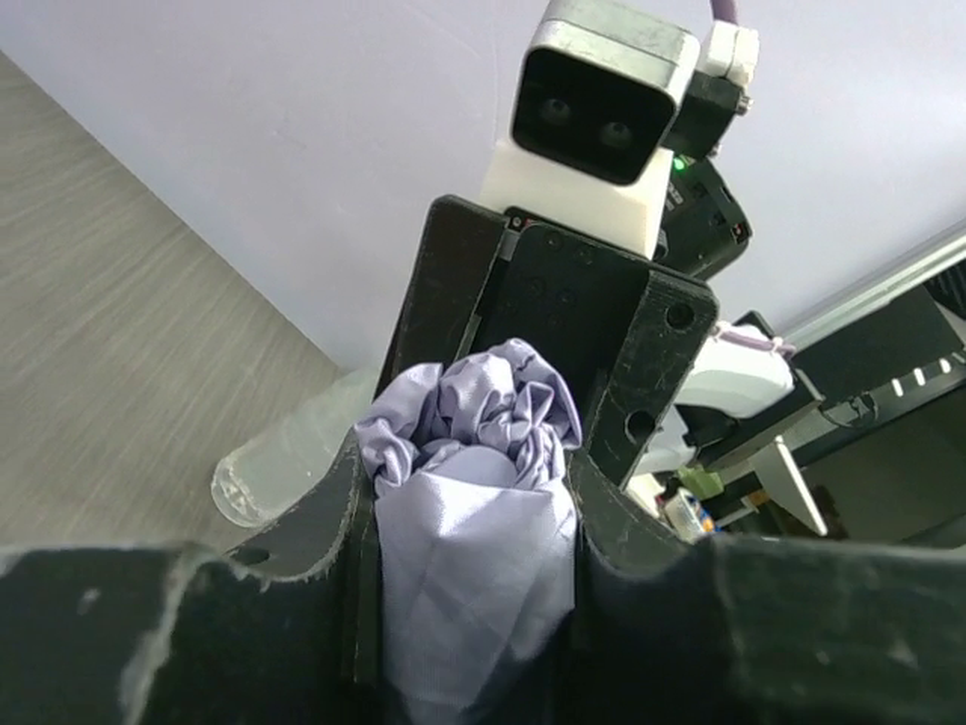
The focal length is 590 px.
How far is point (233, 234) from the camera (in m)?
0.68
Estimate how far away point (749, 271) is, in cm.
73.4
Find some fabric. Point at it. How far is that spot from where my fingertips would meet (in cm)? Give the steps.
Where the fingertips would meet: at (471, 438), depth ≈ 14.9 cm
Fabric: at (471, 529), depth ≈ 7.9 cm
Ahead = object depth - fingertip depth = 7.9 - 14.9 = -7.0 cm
Right of the fingertips ≈ 0.2 cm
Down from the fingertips ≈ 0.4 cm
Total distance = √(ahead² + right² + down²) = √((-7.0)² + 0.2² + 0.4²) = 7.0 cm
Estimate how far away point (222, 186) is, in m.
0.66
